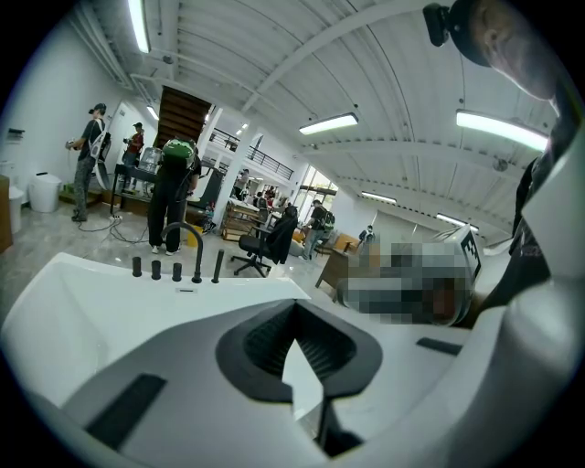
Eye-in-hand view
Input: The spot at pixel (407, 191) — depth?
Output: about 2.95 m
Input: how far away is the spot at pixel (239, 292) from the camera in this shot
Output: about 0.70 m
Input: Please identify which of the spot at pixel (228, 172) and the spot at pixel (355, 217) is nearest the camera.
Output: the spot at pixel (228, 172)
Input: How far are the spot at pixel (263, 122) and the spot at pixel (355, 217) from each other?
Output: about 4.21 m
Input: farther from camera: the spot at pixel (263, 122) or the spot at pixel (176, 202)?
Output: the spot at pixel (263, 122)
